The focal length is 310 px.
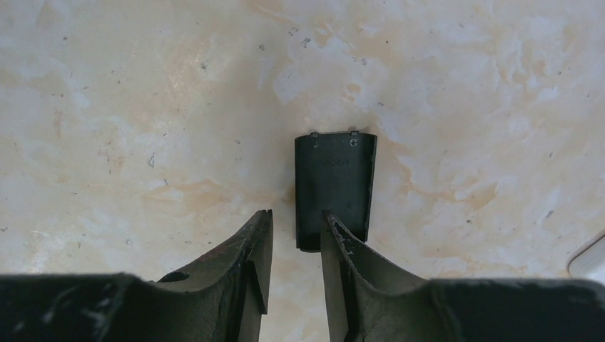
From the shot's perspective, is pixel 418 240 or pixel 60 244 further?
pixel 418 240

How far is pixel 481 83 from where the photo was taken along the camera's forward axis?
0.512ft

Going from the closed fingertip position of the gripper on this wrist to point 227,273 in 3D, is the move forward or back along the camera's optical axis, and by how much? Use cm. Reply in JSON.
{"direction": "back", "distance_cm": 7.5}

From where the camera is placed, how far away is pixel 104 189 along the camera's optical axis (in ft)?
0.467

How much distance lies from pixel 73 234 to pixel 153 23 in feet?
0.351

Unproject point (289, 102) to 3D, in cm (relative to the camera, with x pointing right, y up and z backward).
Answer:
(-0.6, 3.2, -14.2)

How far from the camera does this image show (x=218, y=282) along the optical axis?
65 mm

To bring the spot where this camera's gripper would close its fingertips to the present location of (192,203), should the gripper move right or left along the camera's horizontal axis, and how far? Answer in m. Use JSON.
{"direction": "left", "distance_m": 0.051}

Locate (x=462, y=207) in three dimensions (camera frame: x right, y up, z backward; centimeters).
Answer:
(9.6, -2.1, -18.5)

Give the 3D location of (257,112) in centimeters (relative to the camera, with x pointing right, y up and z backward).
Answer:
(-2.1, 2.8, -14.2)

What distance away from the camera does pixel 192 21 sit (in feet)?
0.403

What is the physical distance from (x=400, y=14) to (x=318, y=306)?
0.169m

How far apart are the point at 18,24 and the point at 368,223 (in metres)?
0.176

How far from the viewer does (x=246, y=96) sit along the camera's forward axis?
0.138m

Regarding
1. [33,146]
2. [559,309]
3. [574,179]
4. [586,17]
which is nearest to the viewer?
[559,309]

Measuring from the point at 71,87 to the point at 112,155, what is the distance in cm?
3.1

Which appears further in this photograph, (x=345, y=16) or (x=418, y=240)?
(x=418, y=240)

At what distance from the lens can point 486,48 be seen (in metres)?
0.149

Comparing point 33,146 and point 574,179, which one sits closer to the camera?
point 33,146

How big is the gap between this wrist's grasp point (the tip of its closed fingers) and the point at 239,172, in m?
0.034

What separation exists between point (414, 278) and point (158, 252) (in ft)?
0.444

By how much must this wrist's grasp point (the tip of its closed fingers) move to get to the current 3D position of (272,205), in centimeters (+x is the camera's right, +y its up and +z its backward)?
(-1.2, 0.3, -1.3)

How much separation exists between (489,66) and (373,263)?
12.8cm

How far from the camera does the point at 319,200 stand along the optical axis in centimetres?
16.0

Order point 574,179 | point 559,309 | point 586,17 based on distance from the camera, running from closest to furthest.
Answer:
point 559,309, point 586,17, point 574,179

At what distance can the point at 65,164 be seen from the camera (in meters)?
0.135

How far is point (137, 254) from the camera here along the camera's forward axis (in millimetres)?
159
